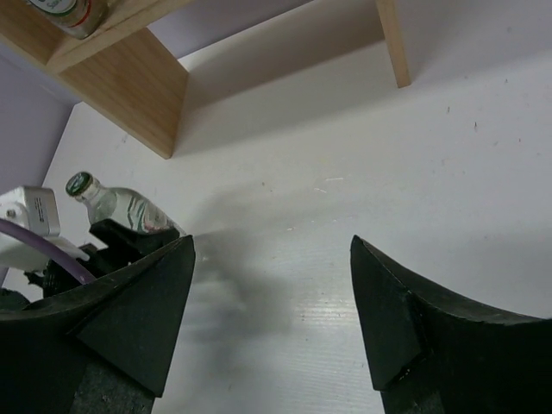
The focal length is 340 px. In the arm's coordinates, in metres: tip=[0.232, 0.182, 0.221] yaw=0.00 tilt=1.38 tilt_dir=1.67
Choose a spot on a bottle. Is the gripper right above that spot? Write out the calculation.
Bottle: pixel (125, 206)
Spot straight below the gripper: (386, 317)
Error right in the image ≈ -0.202 m
Error up in the image ≈ 0.097 m
Image right, in the arm's axes = (cos(yaw), sin(yaw)) = (cos(0.00), sin(0.00)) = (1.000, 0.000)
Image up, in the arm's axes = (-sin(yaw), cos(yaw)) = (0.000, 1.000)
Move = error right · image right + error up · image up = -0.202 · (1.000, 0.000) + 0.097 · (0.000, 1.000) = (-0.202, 0.097) m
Goal = tip + move = (0.232, 0.182) + (-0.202, 0.097) = (0.030, 0.279) m
Length of the move = √((-0.202)² + 0.097²) = 0.224 m
Lined up (within 0.02 m)? 0.224 ≥ 0.02, so no
